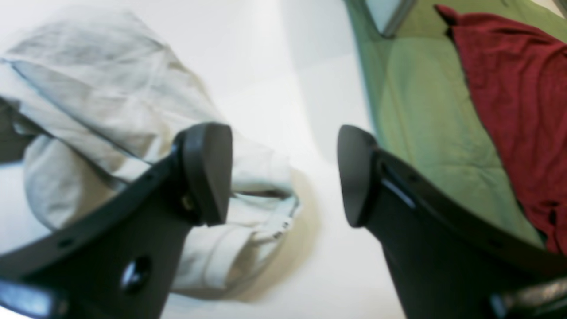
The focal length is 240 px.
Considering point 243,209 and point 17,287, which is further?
point 243,209

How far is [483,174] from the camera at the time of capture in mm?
307

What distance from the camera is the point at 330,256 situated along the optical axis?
24.7cm

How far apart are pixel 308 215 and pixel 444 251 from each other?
20.8cm

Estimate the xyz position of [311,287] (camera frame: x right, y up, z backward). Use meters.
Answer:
(0.026, -0.122, -0.232)

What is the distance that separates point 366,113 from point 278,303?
25.6cm

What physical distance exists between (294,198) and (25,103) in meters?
0.266

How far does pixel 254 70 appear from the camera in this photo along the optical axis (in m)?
0.334

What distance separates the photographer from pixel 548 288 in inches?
1.60

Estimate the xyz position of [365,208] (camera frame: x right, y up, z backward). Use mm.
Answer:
(30, -18, -89)

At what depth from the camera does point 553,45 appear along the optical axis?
44.1cm

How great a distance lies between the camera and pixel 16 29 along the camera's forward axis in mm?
300

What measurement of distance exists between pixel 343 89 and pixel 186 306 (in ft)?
1.032

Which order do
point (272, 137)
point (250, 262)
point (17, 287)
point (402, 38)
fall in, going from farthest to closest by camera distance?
1. point (402, 38)
2. point (272, 137)
3. point (250, 262)
4. point (17, 287)

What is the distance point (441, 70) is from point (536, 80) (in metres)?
0.174

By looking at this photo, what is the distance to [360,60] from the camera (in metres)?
0.379

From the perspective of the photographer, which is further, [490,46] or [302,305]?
[490,46]

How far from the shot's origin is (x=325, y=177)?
0.932ft

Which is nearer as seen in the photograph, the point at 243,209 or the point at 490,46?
the point at 243,209

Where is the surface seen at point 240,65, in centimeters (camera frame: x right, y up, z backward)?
(-6.0, 13.0, -33.4)

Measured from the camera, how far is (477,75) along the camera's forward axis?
383mm

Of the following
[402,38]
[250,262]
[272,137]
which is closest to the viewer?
[250,262]

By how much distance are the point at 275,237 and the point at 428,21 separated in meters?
0.458
